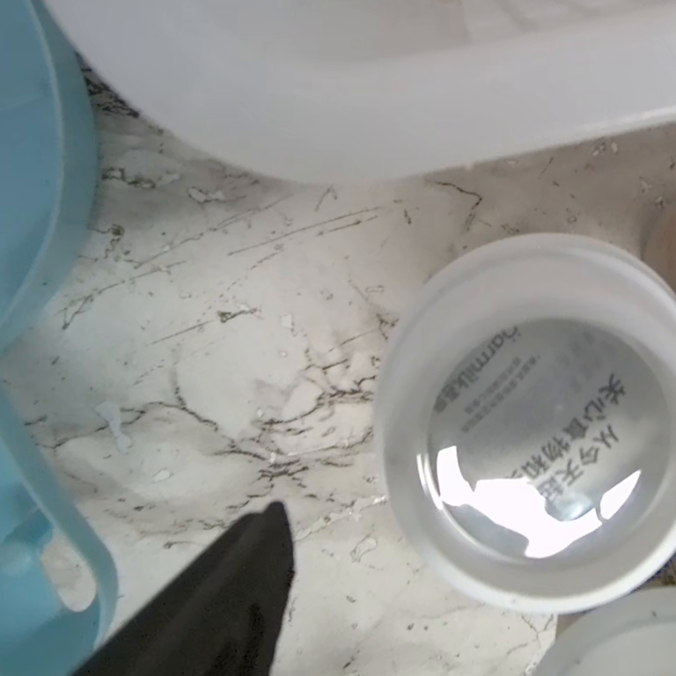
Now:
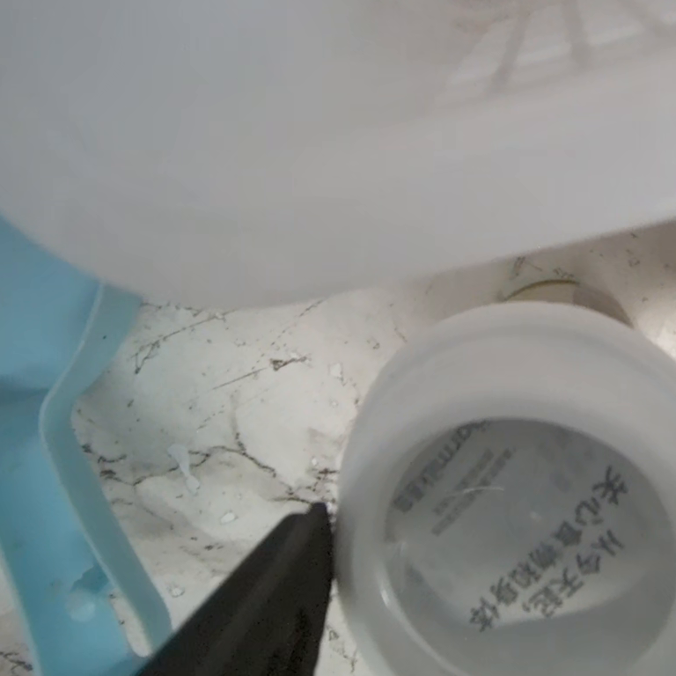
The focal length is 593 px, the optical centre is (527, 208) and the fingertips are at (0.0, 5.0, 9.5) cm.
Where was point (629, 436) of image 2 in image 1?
[644, 334]
